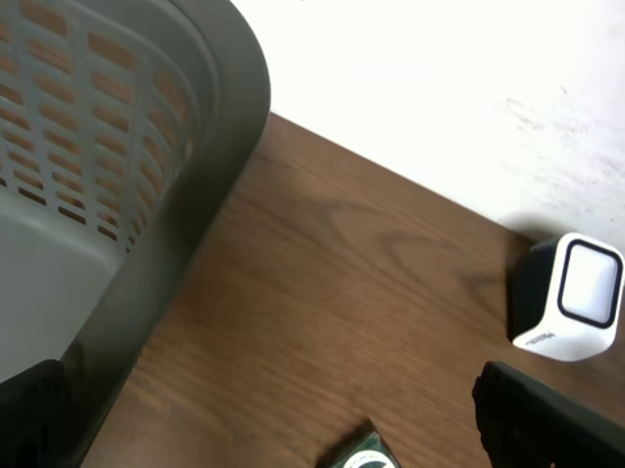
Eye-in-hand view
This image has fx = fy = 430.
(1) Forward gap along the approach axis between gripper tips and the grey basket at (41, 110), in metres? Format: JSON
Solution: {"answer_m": 0.187}
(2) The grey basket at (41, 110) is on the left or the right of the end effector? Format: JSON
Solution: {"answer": "left"}
